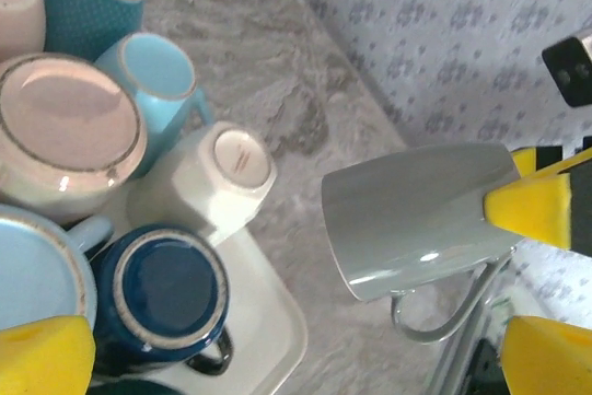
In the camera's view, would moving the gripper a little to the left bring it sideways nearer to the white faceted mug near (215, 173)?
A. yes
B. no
A
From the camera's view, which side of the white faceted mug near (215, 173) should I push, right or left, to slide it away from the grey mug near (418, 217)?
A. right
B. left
A
